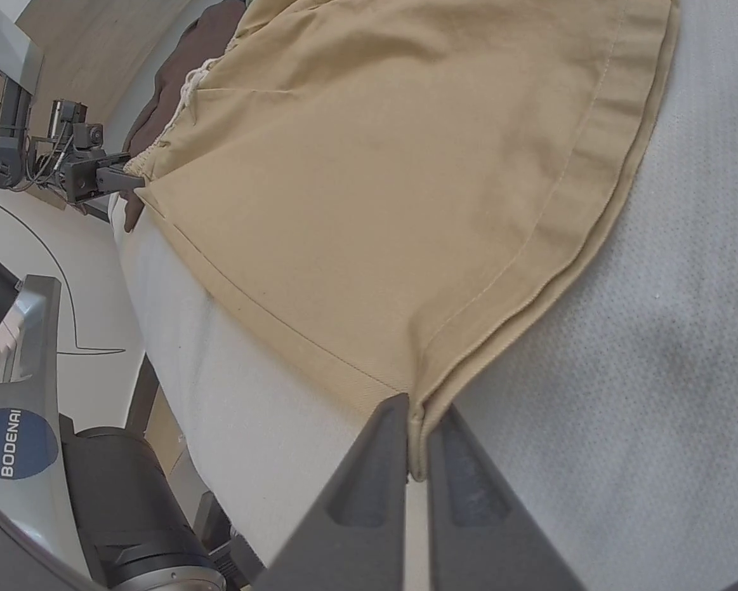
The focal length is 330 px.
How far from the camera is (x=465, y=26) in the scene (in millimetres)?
128

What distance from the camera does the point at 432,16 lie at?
137 millimetres

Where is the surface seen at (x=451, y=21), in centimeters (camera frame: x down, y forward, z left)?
(-14.3, 13.2, -4.1)

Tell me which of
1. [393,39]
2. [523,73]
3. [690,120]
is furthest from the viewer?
[393,39]

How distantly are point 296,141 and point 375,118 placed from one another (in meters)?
0.061

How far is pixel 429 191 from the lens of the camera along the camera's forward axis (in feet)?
0.434

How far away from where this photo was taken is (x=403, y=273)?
13.1cm

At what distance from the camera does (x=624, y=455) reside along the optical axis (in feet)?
0.237

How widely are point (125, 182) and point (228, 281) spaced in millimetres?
295

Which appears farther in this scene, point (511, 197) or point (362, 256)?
point (362, 256)

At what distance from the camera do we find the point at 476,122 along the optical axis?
0.404 ft

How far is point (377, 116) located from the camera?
0.156 meters

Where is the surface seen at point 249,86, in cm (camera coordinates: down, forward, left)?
(-18.2, 25.3, 11.4)

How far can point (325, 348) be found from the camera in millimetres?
144

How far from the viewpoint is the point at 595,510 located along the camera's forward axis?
0.242 ft

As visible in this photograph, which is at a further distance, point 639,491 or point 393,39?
point 393,39

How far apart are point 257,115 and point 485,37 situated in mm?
189

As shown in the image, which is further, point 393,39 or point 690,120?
point 393,39

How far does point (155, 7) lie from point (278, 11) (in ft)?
2.581

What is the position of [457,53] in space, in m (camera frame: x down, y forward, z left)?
(-0.121, 0.134, -0.043)

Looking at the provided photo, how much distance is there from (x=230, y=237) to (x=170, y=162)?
0.189m

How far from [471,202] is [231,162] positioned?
0.199 metres

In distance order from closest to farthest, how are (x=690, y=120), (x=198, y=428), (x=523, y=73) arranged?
(x=690, y=120) < (x=523, y=73) < (x=198, y=428)
